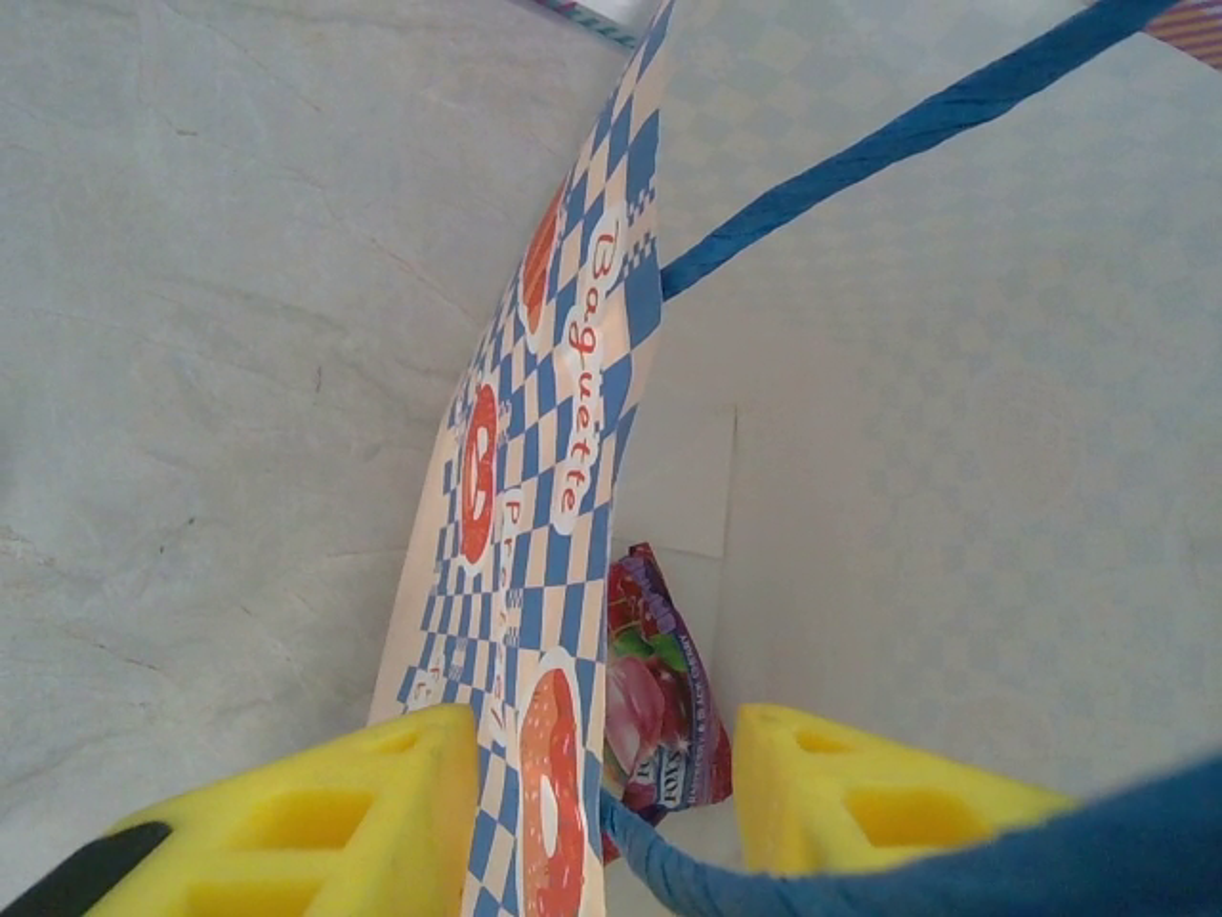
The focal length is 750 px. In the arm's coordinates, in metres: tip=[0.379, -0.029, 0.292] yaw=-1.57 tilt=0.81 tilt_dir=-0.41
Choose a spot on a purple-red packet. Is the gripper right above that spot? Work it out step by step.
Purple-red packet: pixel (653, 713)
Where the gripper would land: (566, 736)
Gap right in the picture ≈ 0.119 m
Gap up in the picture ≈ -0.010 m, after correcting for the viewing angle (in raw pixels, the point is above the landing spot)
Picture right, in the arm's axes = (cos(yaw), sin(yaw)) = (cos(-1.57), sin(-1.57)) = (0.001, -1.000)
Picture up, in the arm's axes = (-sin(yaw), cos(yaw)) = (1.000, 0.001)
Move = gap right × picture right + gap up × picture up = 0.119 × (0.001, -1.000) + (-0.010) × (1.000, 0.001) = (-0.010, -0.119) m
Target = tip + move = (0.379, -0.029) + (-0.010, -0.119) = (0.369, -0.148) m
Length of the move = √((-0.010)² + (-0.119)²) = 0.119 m
Lined up (within 0.02 m)? 0.119 ≥ 0.02, so no
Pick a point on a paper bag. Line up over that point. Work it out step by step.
Paper bag: pixel (569, 476)
Where the gripper would land: (566, 736)
Gap right in the picture ≈ 0.007 m
Gap up in the picture ≈ 0.043 m
Picture right, in the arm's axes = (cos(yaw), sin(yaw)) = (cos(-1.57), sin(-1.57)) = (0.001, -1.000)
Picture up, in the arm's axes = (-sin(yaw), cos(yaw)) = (1.000, 0.001)
Move = gap right × picture right + gap up × picture up = 0.007 × (0.001, -1.000) + 0.043 × (1.000, 0.001) = (0.043, -0.007) m
Target = tip + move = (0.379, -0.029) + (0.043, -0.007) = (0.422, -0.036) m
Length of the move = √(0.043² + (-0.007)²) = 0.044 m
Lined up already (within 0.02 m)? 0.044 ≥ 0.02, so no
